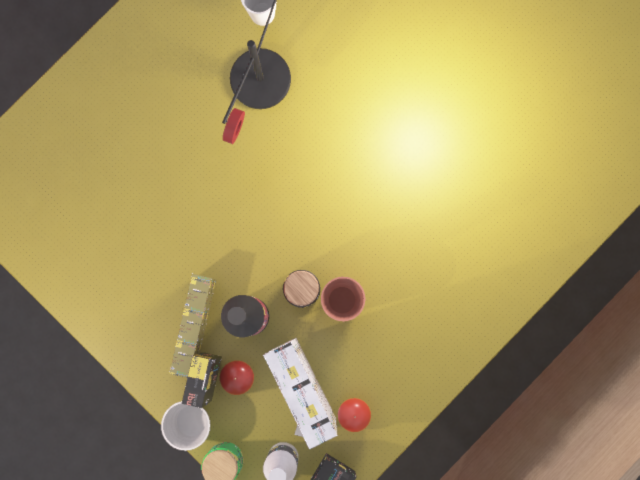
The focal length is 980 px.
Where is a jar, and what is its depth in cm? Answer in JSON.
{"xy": [222, 462], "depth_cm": 179.4}
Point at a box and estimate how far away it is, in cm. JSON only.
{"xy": [302, 393], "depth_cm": 161.7}
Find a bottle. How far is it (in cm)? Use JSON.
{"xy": [244, 316], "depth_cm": 162.8}
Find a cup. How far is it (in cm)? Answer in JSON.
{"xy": [185, 426], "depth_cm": 190.8}
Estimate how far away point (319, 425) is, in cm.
161.3
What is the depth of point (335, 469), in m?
1.827
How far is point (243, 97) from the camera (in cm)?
194.9
